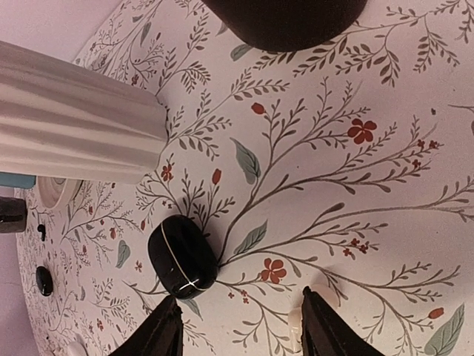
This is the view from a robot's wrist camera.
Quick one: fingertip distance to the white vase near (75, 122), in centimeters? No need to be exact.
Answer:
13 centimeters.
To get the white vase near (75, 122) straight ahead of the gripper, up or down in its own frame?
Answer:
Up.
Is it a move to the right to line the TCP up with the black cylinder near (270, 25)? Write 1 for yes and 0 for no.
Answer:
1
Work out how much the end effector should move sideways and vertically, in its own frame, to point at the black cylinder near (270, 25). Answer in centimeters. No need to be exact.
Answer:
Right: 2 centimeters, then up: 11 centimeters.
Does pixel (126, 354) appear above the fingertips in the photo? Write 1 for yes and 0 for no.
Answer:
0.
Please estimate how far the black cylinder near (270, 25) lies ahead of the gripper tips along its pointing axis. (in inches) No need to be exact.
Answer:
3 inches.
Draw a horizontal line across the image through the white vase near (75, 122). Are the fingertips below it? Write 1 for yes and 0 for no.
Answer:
1.
